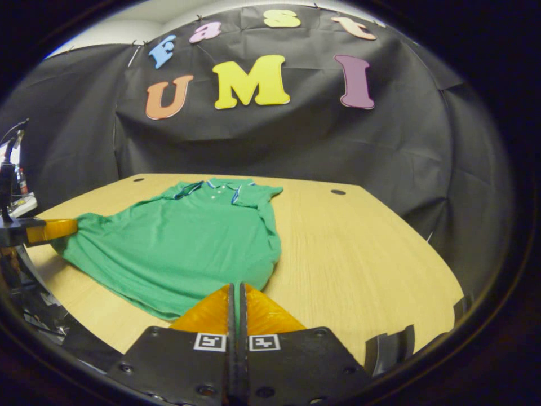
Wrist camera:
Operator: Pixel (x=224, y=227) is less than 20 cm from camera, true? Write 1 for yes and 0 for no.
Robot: 0
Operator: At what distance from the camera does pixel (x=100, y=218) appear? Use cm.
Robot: 28.2
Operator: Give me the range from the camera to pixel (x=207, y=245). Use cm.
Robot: 28.6
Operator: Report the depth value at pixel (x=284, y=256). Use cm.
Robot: 27.5
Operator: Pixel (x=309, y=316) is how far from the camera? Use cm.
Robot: 16.4
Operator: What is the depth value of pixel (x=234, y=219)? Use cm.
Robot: 37.8
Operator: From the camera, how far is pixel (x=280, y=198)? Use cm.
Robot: 51.9
